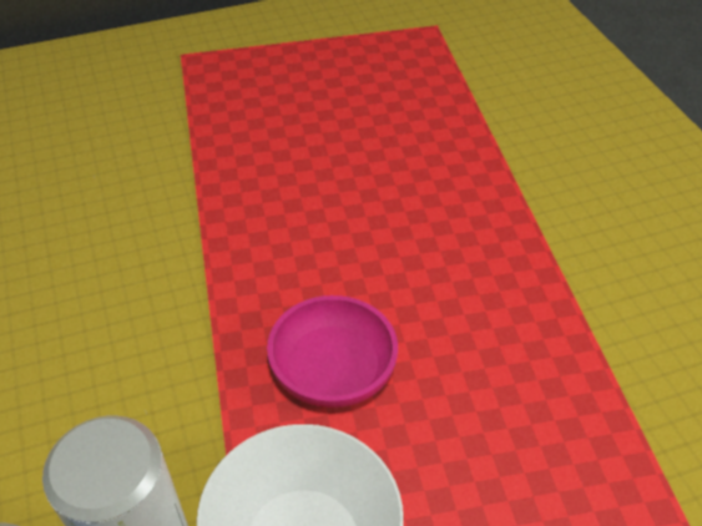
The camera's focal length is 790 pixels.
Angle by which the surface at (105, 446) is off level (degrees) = 0
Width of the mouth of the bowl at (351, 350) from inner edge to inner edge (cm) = 8.0
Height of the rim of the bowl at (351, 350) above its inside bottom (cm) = 1.9
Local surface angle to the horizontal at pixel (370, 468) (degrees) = 61
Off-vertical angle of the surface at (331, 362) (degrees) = 90
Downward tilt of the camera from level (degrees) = 48
